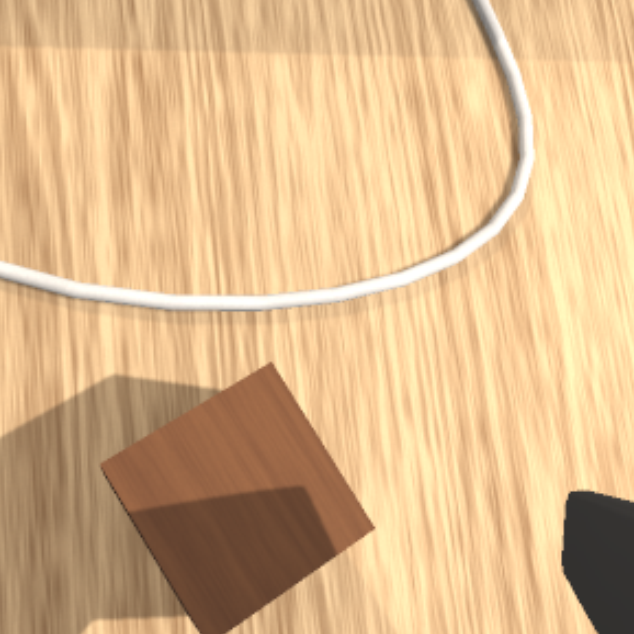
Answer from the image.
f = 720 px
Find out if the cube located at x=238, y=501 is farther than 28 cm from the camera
No.

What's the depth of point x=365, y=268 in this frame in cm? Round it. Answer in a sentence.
The estimated depth of point x=365, y=268 from the camera is 20 cm.

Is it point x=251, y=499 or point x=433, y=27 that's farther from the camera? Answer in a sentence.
Comparing point x=433, y=27 and point x=251, y=499, the more distant object is point x=433, y=27.

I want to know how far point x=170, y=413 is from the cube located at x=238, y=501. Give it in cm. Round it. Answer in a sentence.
Taking depth into account, point x=170, y=413 and the cube located at x=238, y=501 are 5 cm apart.

